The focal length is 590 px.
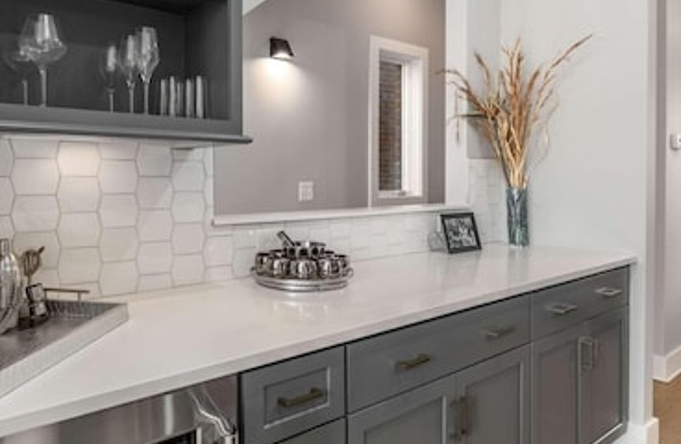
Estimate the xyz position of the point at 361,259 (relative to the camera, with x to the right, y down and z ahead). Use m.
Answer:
(0.07, 0.15, 2.43)

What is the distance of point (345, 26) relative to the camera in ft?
13.5

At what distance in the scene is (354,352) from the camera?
1.43 meters

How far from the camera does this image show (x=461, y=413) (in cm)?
177

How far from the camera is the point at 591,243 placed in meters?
2.93

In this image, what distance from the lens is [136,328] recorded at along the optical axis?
1.35m

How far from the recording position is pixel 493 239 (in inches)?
123

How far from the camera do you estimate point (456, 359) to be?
5.72 ft

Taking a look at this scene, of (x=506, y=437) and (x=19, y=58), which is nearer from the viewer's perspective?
(x=19, y=58)

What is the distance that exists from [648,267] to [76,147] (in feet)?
7.92

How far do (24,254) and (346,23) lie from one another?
3.29m

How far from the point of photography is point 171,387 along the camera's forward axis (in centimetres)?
106

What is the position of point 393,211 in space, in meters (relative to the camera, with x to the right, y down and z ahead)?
(0.21, -0.05, 2.57)

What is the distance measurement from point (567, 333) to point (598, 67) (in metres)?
1.29

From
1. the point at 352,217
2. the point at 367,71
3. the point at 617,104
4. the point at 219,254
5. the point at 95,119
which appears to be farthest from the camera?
the point at 367,71

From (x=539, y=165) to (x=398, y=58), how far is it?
200cm

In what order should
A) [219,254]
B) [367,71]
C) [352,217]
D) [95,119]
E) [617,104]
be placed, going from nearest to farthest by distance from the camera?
[95,119] < [219,254] < [352,217] < [617,104] < [367,71]

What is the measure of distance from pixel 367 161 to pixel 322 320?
9.94ft

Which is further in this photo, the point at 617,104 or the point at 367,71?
the point at 367,71

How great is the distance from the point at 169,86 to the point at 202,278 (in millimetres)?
636

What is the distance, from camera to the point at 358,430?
1.45m

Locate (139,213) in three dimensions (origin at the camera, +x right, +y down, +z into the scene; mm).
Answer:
(-598, -24, 1682)

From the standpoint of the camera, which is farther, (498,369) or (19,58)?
(498,369)
